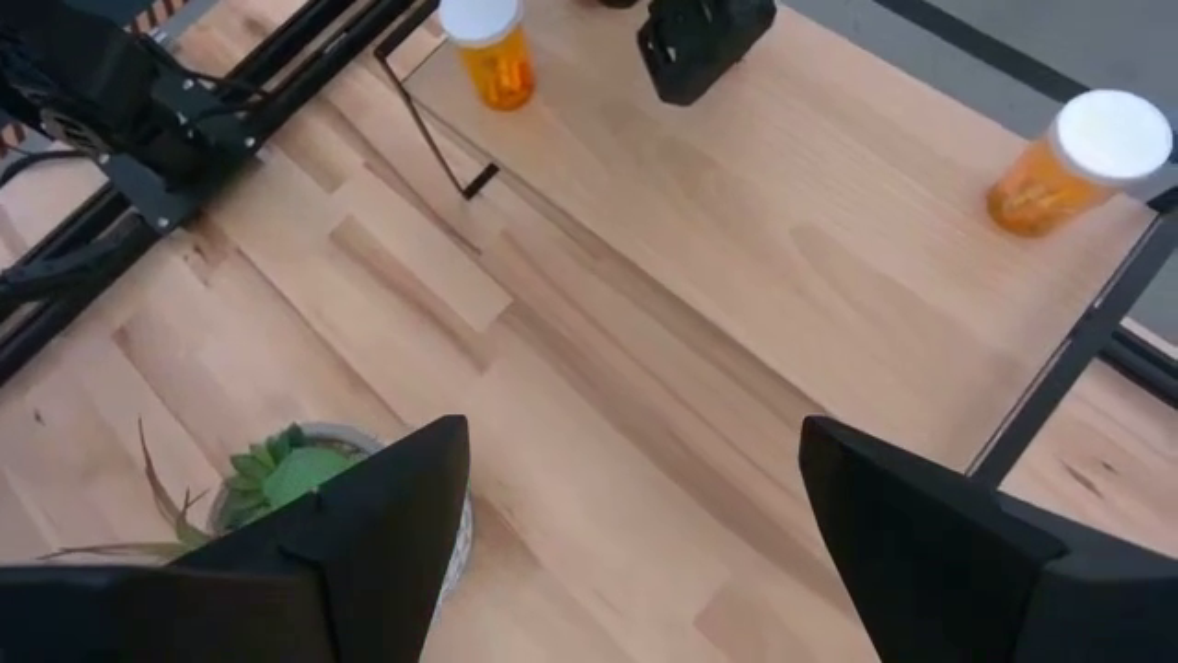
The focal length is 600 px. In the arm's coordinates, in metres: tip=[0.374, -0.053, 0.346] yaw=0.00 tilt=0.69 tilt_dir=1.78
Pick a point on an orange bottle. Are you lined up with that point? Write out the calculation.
Orange bottle: at (1107, 146)
Going straight down, the gripper lands at: (678, 505)
Offset right in the picture ≈ 0.197 m
Offset up in the picture ≈ 0.144 m
Picture right, in the arm's axes = (cos(yaw), sin(yaw)) = (cos(0.00), sin(0.00)) = (1.000, 0.000)
Picture up, in the arm's axes = (-sin(yaw), cos(yaw)) = (0.000, 1.000)
Move = offset right · picture right + offset up · picture up = 0.197 · (1.000, 0.000) + 0.144 · (0.000, 1.000) = (0.197, 0.144) m
New position = tip + move = (0.374, -0.053) + (0.197, 0.144) = (0.571, 0.091) m
Distance to move = √(0.197² + 0.144²) = 0.244 m
Lined up (within 0.02 m)? 0.244 ≥ 0.02, so no
